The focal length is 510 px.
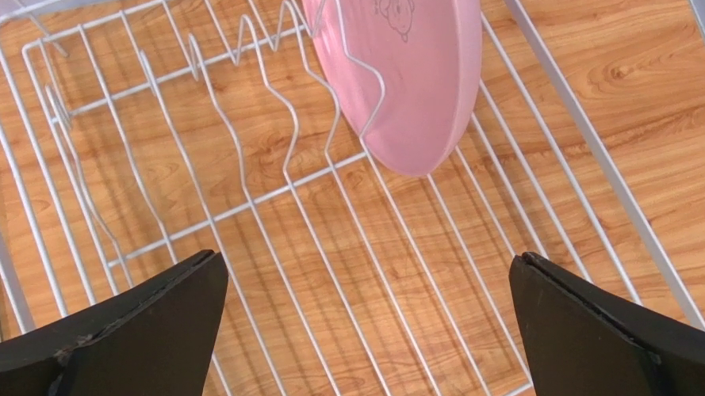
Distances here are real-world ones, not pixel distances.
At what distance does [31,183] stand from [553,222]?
0.384 metres

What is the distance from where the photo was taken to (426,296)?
1.204 ft

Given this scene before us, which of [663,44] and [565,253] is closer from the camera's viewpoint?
[565,253]

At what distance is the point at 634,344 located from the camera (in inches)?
3.07

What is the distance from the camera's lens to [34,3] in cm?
38.0

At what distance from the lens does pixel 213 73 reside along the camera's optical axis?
0.394m

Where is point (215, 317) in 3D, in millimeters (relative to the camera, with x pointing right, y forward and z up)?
(-38, 142, -33)

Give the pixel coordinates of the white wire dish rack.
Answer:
[258, 200]

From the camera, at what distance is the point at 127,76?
1.280 ft

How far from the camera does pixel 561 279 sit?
11.3 centimetres

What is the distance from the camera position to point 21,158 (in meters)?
0.375

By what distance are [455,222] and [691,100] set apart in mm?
222

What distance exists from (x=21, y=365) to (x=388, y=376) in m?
0.312

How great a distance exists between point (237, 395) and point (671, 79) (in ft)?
1.362

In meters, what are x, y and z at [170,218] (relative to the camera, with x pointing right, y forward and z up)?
(-0.131, 0.371, -0.015)

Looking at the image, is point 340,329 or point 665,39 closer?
point 340,329

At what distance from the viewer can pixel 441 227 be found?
377mm

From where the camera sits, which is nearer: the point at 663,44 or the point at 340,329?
the point at 340,329

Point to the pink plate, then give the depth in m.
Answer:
(396, 28), 0.289 m
